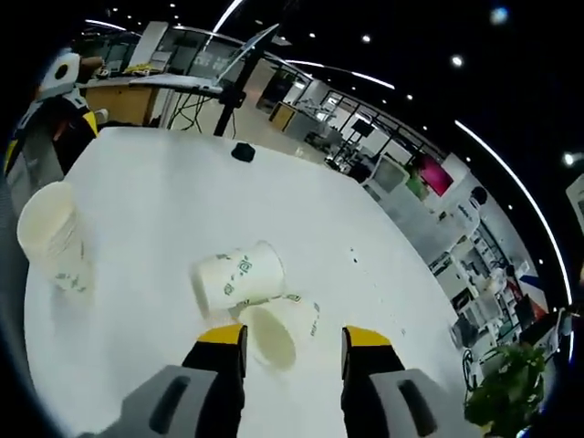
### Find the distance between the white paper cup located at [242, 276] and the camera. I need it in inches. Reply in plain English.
From where the picture was taken, the white paper cup located at [242, 276] is about 6.9 in away.

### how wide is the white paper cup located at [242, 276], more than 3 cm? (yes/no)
yes

